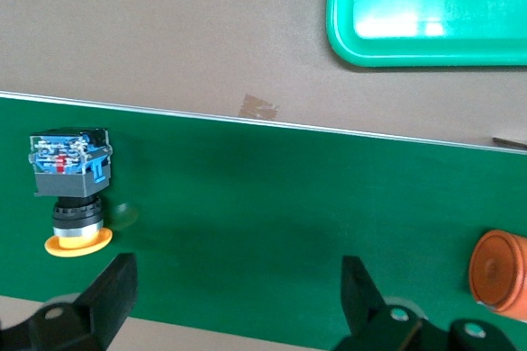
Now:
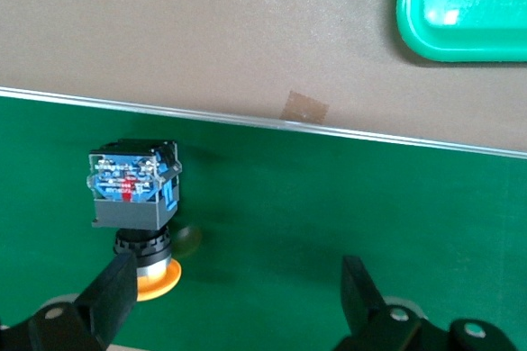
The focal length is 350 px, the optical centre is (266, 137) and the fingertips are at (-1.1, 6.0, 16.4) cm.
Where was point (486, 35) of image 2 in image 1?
[404, 44]
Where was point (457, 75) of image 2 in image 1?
[385, 78]
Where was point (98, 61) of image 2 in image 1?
[83, 70]
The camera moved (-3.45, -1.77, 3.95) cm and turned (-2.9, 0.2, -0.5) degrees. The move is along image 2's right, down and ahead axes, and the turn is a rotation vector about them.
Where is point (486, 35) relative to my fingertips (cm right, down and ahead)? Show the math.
In image 1: (404, 44)
Lens distortion: small
Without the rotation = (404, 44) rotated by (2.9, -0.2, 0.5) degrees = (406, 26)
Shift in x = 406 - 486 = -80 px
Pixels from centre = 406 - 266 = 140 px
Depth = (focal length * move right - pixels from centre * move ahead) / shift = (350 * (-3.45) - 140 * 3.95) / (-80) = (-1207.5 - 553) / (-80) = -1760.5 / (-80) = 22.0 cm
Right of the camera ≈ 14.0 cm
Down from the camera ≈ -6.5 cm
From the fingertips = (right, down, depth) - fingertips = (14.0, -6.5, 22.0) - (-1.1, 6.0, 16.4) = (15.1, -12.5, 5.6) cm
Would closing now pinch that exact spot? no
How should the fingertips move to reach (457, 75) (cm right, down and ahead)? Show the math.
In image 1: (385, 78)
Lens distortion: small
Without the rotation = (385, 78) rotated by (2.9, -0.2, 0.5) degrees = (385, 61)
Shift in x = 385 - 457 = -72 px
Pixels from centre = 385 - 266 = 119 px
Depth = (focal length * move right - pixels from centre * move ahead) / shift = (350 * (-3.45) - 119 * 3.95) / (-72) = (-1207.5 - 470.05) / (-72) = -1677.55 / (-72) = 23.3 cm
Right of the camera = (x - centre x) * depth / focal length = (457 - 266) * 23.3 / 350 = 12.7 cm
Down from the camera = (y - centre y) * depth / focal length = (75 - 137) * 23.3 / 350 = -4.1 cm
From the fingertips = (right, down, depth) - fingertips = (12.7, -4.1, 23.3) - (-1.1, 6.0, 16.4) = (13.8, -10.1, 6.9) cm
Would closing now pinch that exact spot? no
